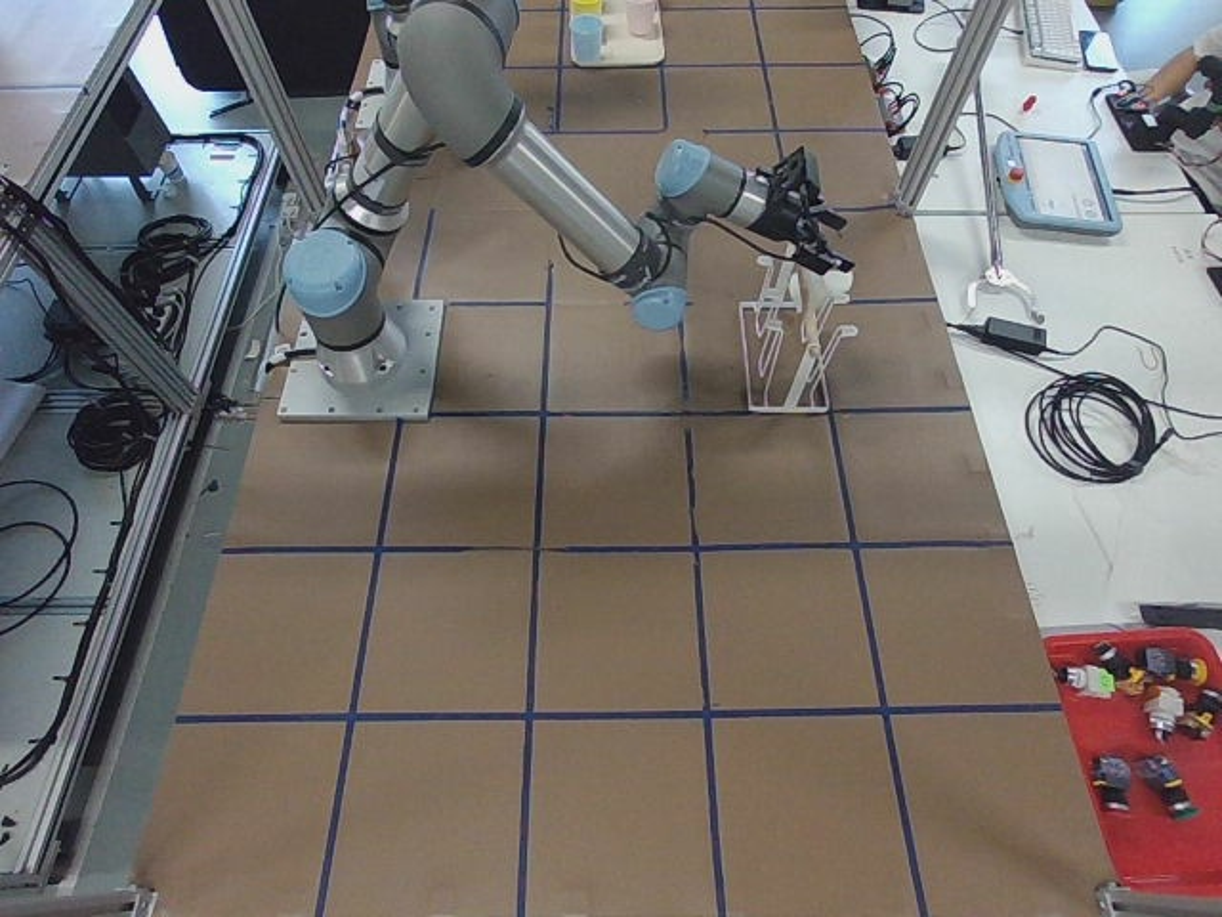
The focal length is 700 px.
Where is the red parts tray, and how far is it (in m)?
(1144, 703), 0.999 m
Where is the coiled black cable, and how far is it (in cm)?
(1054, 426), 124.0 cm
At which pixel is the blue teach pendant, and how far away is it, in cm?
(1039, 180), 151.9 cm
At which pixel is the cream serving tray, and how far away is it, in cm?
(623, 46), 168.7 cm
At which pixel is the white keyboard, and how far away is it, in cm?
(1053, 41), 176.4 cm
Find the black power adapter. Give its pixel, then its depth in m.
(1012, 333), 1.331 m
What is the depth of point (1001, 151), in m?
1.56
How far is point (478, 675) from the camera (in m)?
0.97
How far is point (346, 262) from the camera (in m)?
1.03
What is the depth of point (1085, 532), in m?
1.14
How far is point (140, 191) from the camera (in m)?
2.38
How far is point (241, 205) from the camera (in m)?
2.36
